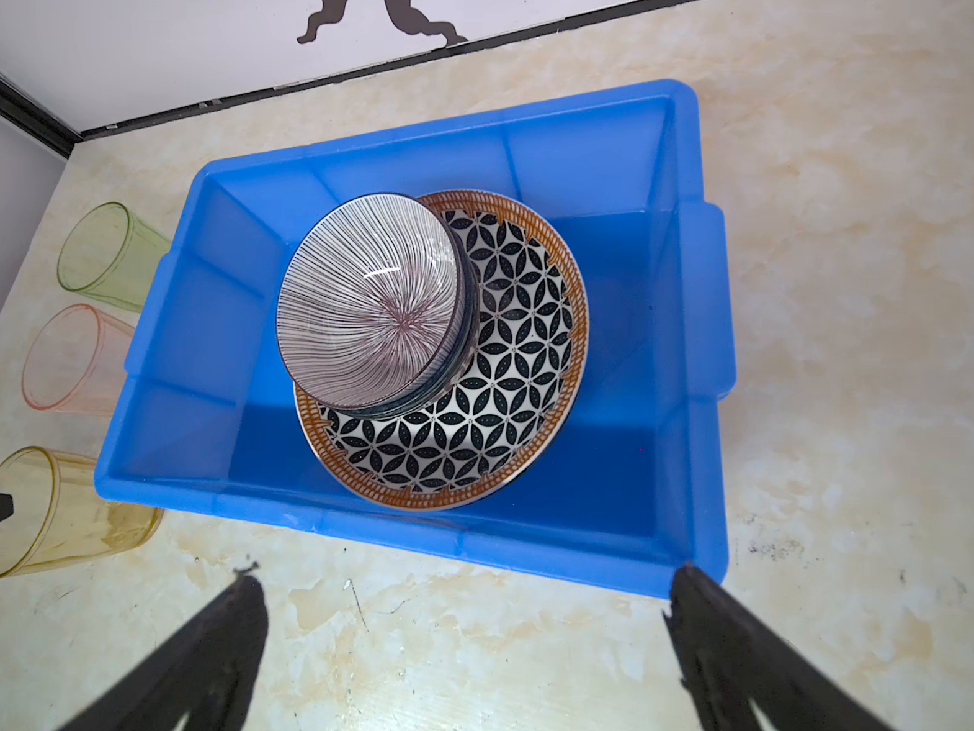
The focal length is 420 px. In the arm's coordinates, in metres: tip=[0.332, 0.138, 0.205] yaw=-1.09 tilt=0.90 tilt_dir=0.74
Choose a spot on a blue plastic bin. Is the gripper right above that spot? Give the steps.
Blue plastic bin: at (614, 510)
Where the gripper would land: (531, 565)
Error right in the image ≈ 0.038 m
Error up in the image ≈ 0.024 m
Image right, in the arm's axes = (cos(yaw), sin(yaw)) = (cos(-1.09), sin(-1.09)) = (0.462, -0.887)
Image up, in the arm's axes = (-sin(yaw), cos(yaw)) = (0.887, 0.462)
Move = error right · image right + error up · image up = 0.038 · (0.462, -0.887) + 0.024 · (0.887, 0.462) = (0.039, -0.023) m
New position = tip + move = (0.332, 0.138) + (0.039, -0.023) = (0.371, 0.115) m
Distance to move = √(0.039² + (-0.023)²) = 0.045 m
Lined up (within 0.02 m)? 0.045 ≥ 0.02, so no
